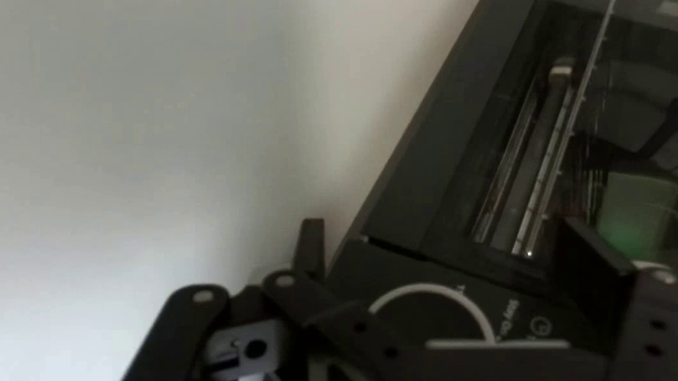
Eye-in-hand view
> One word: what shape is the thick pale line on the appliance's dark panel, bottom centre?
Arc
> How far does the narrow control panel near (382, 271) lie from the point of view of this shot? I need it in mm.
Roughly 184 millimeters
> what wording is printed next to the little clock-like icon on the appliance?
The printed wording reads "Stay On".
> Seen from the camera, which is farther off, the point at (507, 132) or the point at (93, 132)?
The point at (507, 132)
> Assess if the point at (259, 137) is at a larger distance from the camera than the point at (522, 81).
No
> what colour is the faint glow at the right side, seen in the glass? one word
Green
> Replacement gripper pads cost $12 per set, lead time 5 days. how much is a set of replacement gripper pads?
$12 per set
